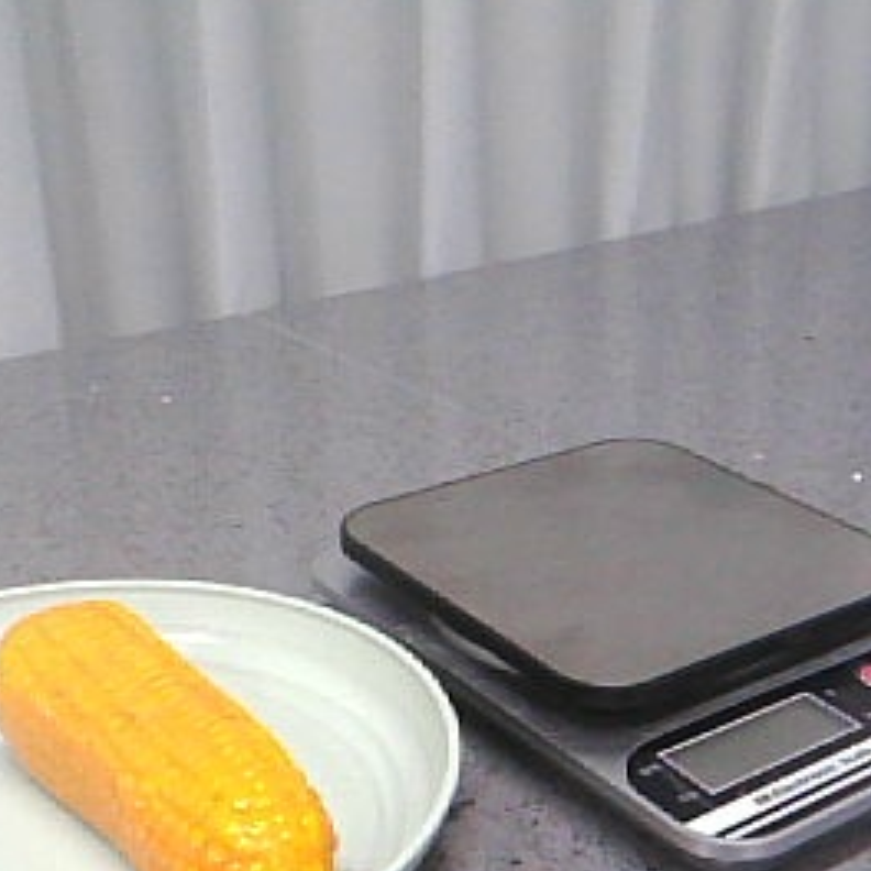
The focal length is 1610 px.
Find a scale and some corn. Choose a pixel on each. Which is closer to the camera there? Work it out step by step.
Scale: at (714, 651), depth ≈ 43.6 cm
Corn: at (130, 734), depth ≈ 39.0 cm
Depths: 39.0 < 43.6
Answer: corn
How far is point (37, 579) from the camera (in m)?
0.55
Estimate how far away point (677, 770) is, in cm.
40.8
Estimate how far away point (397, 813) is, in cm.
40.7
